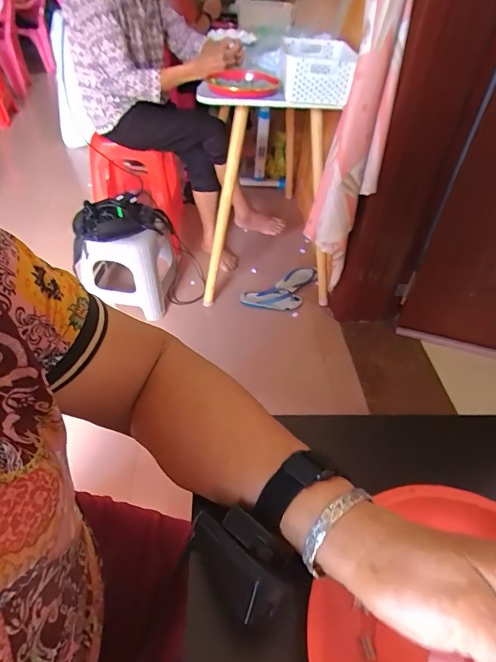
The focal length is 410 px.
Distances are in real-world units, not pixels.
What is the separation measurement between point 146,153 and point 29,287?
143.5 centimetres

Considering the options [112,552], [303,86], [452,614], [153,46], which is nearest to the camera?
[452,614]

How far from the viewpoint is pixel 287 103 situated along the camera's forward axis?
1174 millimetres

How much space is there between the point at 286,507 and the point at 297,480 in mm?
16

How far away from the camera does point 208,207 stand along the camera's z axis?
1634mm

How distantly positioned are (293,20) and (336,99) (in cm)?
105.2

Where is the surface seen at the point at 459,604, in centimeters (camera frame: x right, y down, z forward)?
(8.9, 11.5, 17.3)

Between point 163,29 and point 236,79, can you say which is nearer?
point 236,79

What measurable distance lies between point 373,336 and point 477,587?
140.1 centimetres

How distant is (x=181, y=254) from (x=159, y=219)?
25.7 cm

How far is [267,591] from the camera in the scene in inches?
8.69

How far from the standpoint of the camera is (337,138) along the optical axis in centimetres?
116.2

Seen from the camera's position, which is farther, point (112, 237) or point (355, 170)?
point (112, 237)

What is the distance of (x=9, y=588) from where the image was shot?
0.227 meters

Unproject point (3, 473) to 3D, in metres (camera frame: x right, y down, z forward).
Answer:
(-0.138, 0.081, 0.233)

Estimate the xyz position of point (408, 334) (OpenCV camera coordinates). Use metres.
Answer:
(0.613, 0.014, 1.568)

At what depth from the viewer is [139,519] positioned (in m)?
0.512

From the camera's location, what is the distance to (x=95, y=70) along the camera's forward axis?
51.26 inches

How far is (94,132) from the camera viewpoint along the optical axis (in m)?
1.514

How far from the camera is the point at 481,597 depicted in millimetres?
175

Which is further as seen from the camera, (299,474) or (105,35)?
(105,35)

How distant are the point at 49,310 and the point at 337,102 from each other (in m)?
1.100

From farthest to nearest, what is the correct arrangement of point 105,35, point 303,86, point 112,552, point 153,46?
point 153,46
point 105,35
point 303,86
point 112,552
